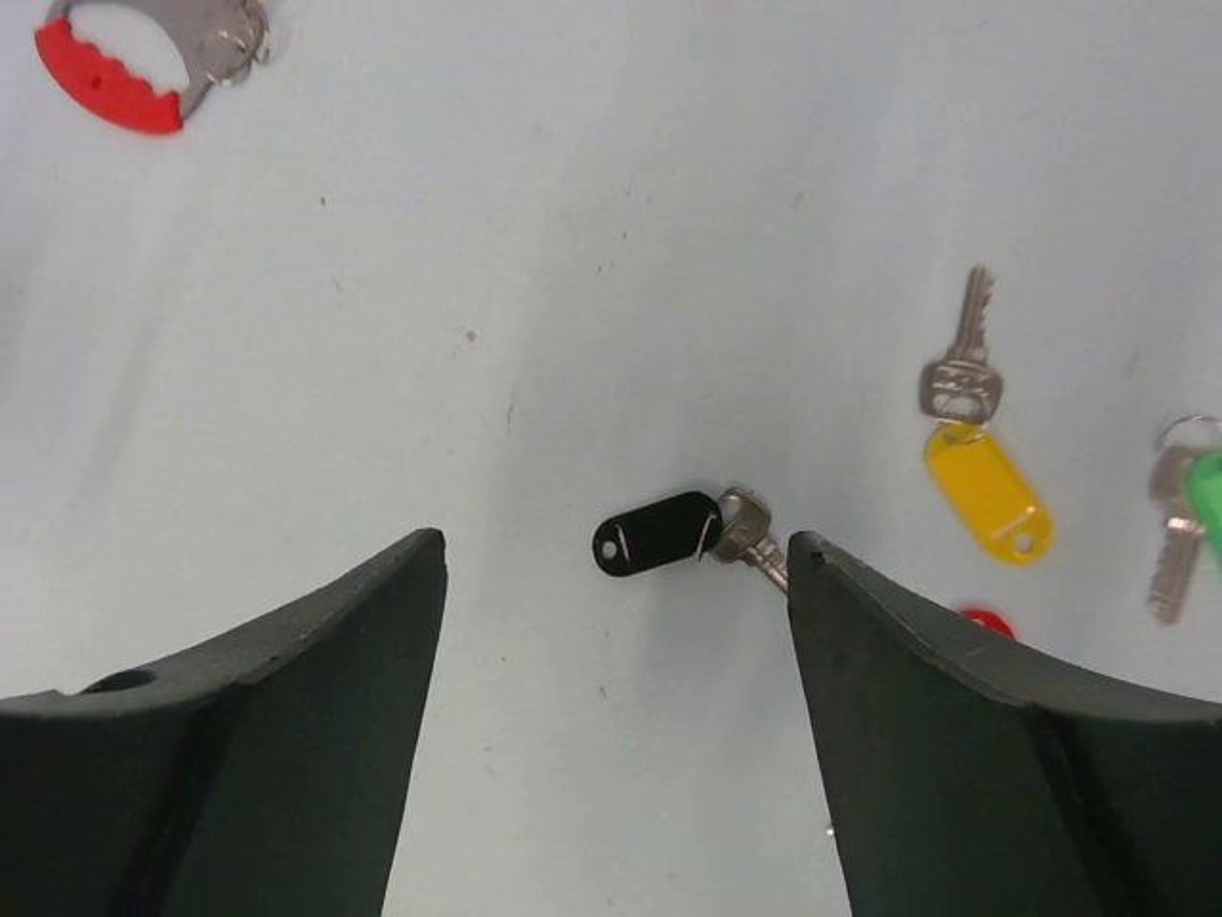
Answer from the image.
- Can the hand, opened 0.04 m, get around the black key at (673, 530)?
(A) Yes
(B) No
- (A)
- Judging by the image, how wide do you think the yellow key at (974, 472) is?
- 0.022 m
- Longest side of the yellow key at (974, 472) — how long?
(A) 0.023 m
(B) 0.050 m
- (B)
